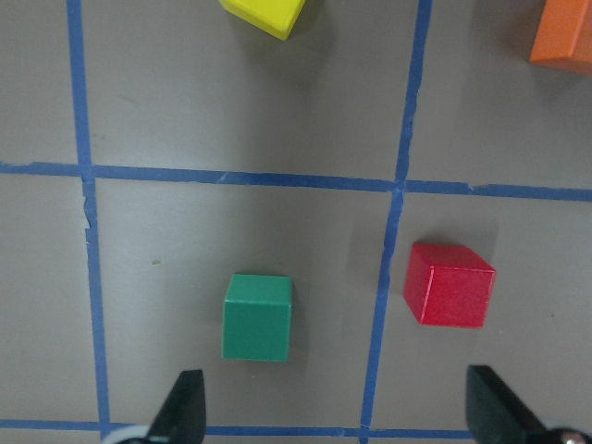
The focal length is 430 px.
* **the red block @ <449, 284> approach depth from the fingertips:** 5.9 inches.
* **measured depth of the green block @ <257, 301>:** 12.2 inches.
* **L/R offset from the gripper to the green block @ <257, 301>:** 1.7 inches left.
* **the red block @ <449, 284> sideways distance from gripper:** 3.7 inches right.
